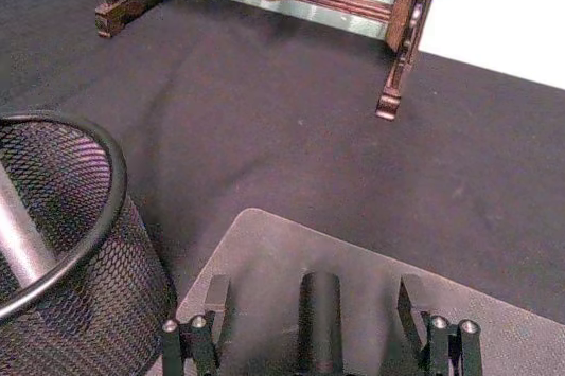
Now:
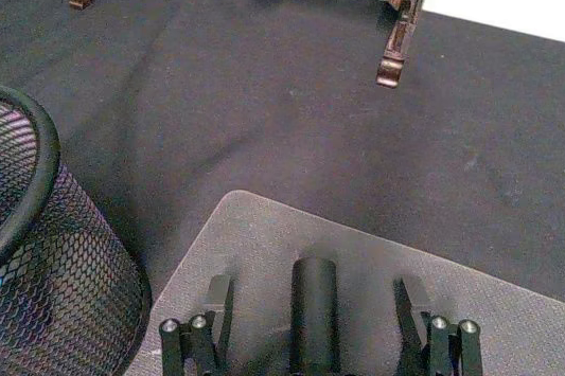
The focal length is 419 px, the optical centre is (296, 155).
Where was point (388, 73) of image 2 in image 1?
[386, 107]
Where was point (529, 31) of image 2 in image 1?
[513, 73]
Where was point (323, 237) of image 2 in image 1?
[327, 252]
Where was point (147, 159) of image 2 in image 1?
[171, 177]
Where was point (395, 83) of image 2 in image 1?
[393, 116]
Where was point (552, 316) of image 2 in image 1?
[525, 325]
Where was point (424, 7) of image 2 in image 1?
[419, 49]
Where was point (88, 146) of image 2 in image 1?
hidden
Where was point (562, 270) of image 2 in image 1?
[535, 286]
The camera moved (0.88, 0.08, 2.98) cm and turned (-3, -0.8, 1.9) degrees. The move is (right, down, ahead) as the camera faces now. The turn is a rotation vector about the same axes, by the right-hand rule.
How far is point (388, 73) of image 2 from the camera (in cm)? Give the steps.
Same point in image 1: (386, 107)
Lens distortion: small
With the camera's turn undone = (386, 107) rotated by (3, 0.8, -1.9) degrees = (391, 81)
Parallax in y = 81 − 73 = 8 px, too small to triangulate
Depth by eye ≈ 27.0 cm
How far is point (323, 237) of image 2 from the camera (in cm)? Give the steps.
Same point in image 1: (327, 252)
Lens distortion: small
With the camera's turn undone = (327, 252) rotated by (3, 0.8, -1.9) degrees = (335, 228)
Parallax in x = 335 − 323 = 12 px
Pixels from centre = 335 − 296 = 39 px
Depth = (focal length × move right − pixels from centre × move ahead) ÷ parallax = (419 × 0.88 − 39 × 2.98) ÷ 12 = (368.72 − 116.22) ÷ 12 = 252.5 ÷ 12 = 21.0 cm
